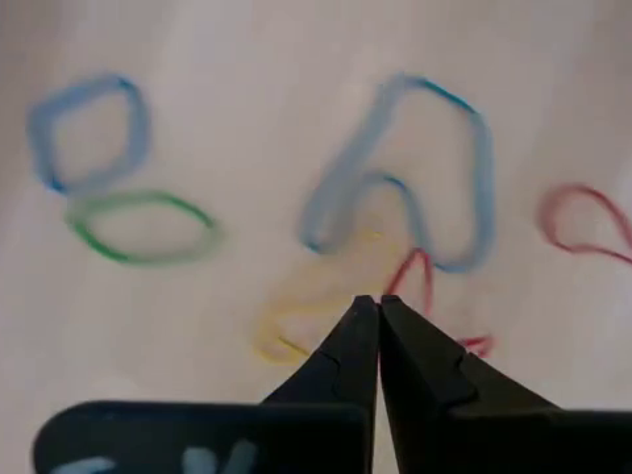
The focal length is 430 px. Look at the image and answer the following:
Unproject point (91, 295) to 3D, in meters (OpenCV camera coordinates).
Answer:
(-0.120, 0.032, 0.230)

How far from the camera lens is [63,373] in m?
0.237

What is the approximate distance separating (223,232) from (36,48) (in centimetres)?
13.1

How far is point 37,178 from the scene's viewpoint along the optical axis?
224 millimetres

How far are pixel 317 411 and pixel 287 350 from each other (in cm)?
19.6

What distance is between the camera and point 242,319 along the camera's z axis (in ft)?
0.737

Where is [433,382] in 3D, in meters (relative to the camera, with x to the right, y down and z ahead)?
(0.018, 0.022, 0.063)

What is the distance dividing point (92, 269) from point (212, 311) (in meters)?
0.068

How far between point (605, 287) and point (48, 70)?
0.986ft

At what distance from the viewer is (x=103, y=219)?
224 mm

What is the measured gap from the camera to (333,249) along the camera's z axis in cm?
21.7

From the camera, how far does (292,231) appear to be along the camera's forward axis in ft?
0.712

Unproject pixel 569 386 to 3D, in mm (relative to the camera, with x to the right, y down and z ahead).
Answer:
(131, 77, 216)

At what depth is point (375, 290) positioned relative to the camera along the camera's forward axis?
0.218 meters

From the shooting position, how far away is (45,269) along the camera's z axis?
0.230 metres

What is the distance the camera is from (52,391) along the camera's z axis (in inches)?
9.39

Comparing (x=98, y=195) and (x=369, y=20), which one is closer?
(x=369, y=20)

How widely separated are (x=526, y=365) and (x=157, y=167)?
21.5 centimetres

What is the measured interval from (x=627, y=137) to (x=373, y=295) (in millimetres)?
143
